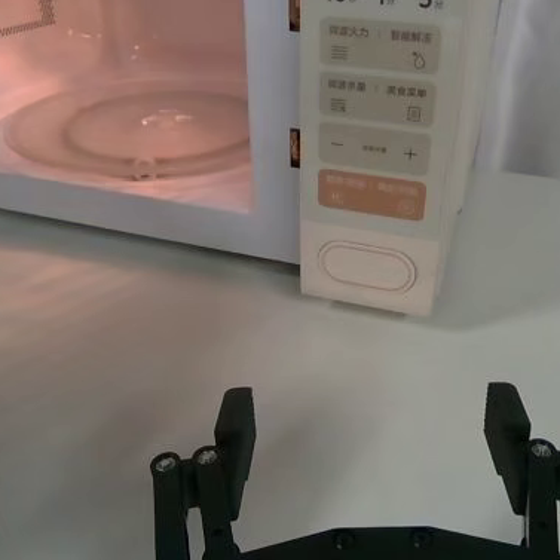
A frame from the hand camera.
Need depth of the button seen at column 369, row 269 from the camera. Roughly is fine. 34 centimetres from the camera.
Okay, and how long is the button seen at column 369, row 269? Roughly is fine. It comes to about 6 centimetres.
